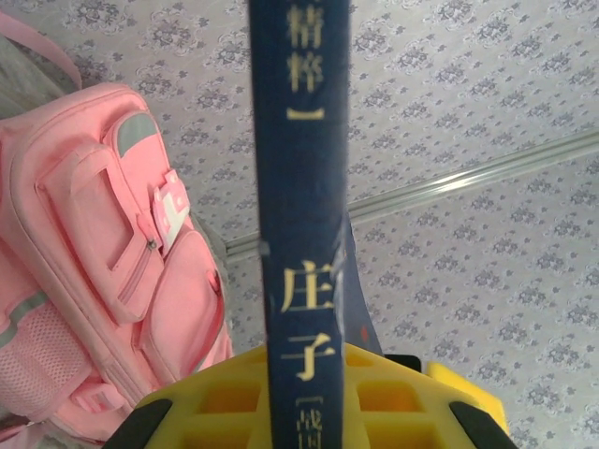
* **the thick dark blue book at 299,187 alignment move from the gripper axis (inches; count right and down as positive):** (-0.1, -2.2)
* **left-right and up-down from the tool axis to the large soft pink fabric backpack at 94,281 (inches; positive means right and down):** (-6.8, 3.7)
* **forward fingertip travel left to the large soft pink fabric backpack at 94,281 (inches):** 6.9
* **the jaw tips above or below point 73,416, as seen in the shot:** above
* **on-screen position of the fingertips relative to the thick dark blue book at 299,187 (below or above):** below
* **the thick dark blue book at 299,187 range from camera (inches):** 1.7
